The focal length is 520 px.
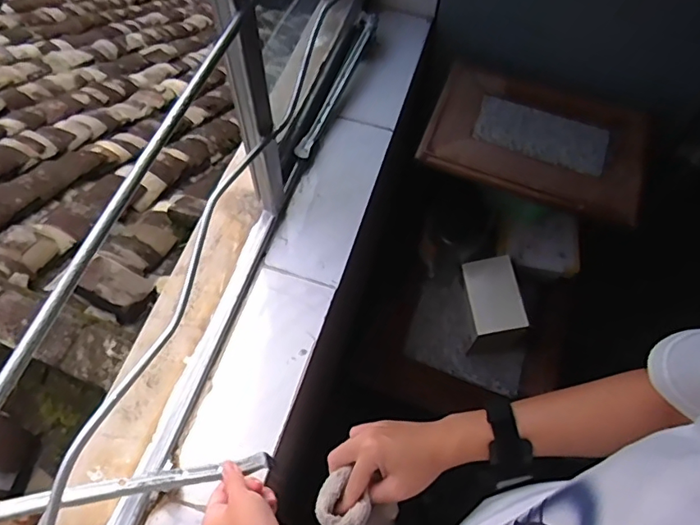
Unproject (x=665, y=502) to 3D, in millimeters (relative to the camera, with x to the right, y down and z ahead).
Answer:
(141, 108, 231)

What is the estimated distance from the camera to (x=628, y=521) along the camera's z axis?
0.784 ft

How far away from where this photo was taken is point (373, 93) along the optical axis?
83.0 cm

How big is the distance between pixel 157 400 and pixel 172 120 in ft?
1.159

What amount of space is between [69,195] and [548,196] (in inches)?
71.88

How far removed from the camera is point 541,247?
915 millimetres

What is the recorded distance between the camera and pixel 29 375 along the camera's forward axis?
1.376 metres

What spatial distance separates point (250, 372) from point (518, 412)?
0.964 feet

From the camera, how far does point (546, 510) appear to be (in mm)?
310

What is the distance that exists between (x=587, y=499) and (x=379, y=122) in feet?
2.087

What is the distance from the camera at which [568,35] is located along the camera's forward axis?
0.857 metres

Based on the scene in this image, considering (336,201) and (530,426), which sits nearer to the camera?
(530,426)

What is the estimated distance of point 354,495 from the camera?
461mm

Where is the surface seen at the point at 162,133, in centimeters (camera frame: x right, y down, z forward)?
(-12.9, -8.9, 35.9)

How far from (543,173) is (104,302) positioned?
1.243 m

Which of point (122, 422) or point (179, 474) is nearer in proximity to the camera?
point (179, 474)

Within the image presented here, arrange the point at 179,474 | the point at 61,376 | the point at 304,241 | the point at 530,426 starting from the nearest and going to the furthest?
the point at 530,426 < the point at 179,474 < the point at 304,241 < the point at 61,376

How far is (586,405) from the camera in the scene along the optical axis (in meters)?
0.435

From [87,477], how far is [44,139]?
7.028 ft

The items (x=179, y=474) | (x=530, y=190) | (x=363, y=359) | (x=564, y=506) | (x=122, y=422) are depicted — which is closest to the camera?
(x=564, y=506)

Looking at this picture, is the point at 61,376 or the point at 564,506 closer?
the point at 564,506

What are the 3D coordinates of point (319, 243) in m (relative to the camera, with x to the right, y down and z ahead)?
(-0.040, -0.025, 0.685)

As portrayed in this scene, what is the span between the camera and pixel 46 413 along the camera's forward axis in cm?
135.8
